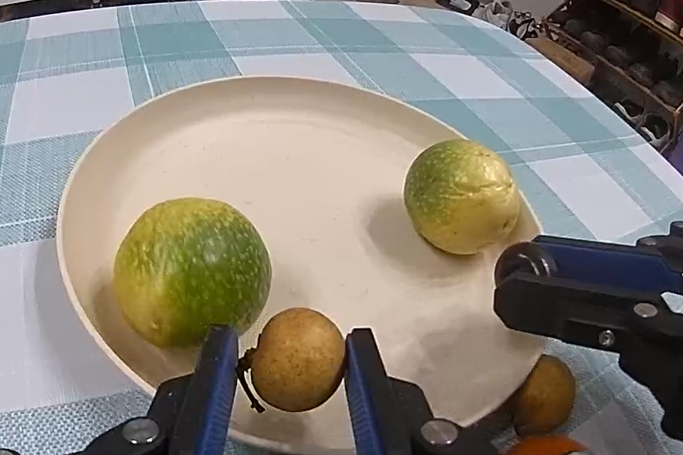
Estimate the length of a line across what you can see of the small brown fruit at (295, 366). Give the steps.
Real size ≈ 2.5 cm
Endpoints: (257, 339), (333, 394)
Size in the image = sqrt((333 - 257)^2 + (394 - 339)^2) = 94 px
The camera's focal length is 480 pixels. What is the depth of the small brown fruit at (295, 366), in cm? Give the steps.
Depth = focal length * real size / size in the image = 480 * 2.5 / 94 = 12.8 cm
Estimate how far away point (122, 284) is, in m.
0.155
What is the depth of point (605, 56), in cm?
157.7
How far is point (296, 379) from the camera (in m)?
0.116
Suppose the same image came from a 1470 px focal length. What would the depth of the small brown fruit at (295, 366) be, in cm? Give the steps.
Depth = focal length * real size / size in the image = 1470 * 2.5 / 94 = 39.1 cm
